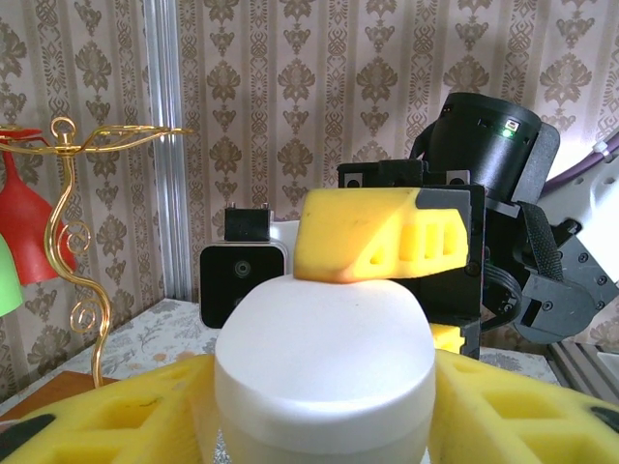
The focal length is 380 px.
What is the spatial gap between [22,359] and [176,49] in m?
0.57

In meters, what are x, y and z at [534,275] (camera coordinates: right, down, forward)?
(0.121, 0.023, 0.204)

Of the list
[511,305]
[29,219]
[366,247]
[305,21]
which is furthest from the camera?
[305,21]

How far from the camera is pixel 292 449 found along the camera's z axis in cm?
5.3

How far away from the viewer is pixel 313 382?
55 mm

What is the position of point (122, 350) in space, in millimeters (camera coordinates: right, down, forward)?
(-300, 185, 588)

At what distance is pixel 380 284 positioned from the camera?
0.09m

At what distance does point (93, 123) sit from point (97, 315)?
1.036 ft

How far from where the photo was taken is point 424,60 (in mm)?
607

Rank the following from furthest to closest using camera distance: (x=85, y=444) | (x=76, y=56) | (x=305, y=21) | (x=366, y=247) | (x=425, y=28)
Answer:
(x=305, y=21), (x=425, y=28), (x=76, y=56), (x=366, y=247), (x=85, y=444)

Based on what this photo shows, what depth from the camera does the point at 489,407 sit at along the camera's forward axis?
0.209 feet

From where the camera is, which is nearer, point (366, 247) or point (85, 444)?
point (85, 444)

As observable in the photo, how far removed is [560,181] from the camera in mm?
253

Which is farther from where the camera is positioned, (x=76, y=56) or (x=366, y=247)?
(x=76, y=56)

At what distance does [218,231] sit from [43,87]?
0.38m

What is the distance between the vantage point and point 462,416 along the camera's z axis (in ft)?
0.22

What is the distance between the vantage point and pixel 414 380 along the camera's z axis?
58mm

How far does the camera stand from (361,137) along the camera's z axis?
66.0 cm

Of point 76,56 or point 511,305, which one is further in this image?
point 76,56

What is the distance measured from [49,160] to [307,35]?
0.45 metres

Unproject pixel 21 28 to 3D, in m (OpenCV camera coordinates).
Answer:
(-0.368, -0.258, 0.473)

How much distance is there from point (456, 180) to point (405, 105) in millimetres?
518

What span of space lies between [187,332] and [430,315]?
1.916 feet
